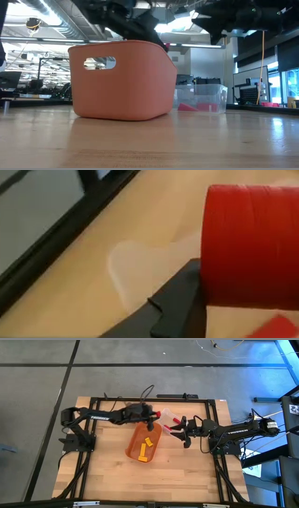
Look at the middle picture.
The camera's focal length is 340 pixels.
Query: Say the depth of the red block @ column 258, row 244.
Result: ~9.0 centimeters
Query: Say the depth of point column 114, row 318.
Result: ~32.2 centimeters
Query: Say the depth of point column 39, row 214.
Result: ~171.3 centimeters
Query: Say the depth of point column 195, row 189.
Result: ~42.1 centimeters
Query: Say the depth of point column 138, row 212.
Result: ~40.6 centimeters
